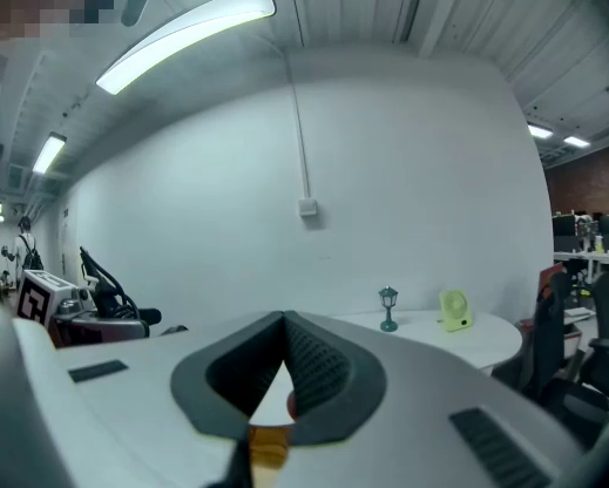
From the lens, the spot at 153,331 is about 1082 mm away.
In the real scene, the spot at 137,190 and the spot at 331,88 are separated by 1732 mm, point to point.
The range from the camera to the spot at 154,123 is 1047 mm.
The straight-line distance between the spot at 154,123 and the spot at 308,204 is 1638 mm.
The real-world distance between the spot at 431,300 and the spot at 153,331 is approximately 1979 mm.
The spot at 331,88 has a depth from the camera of 906 mm.
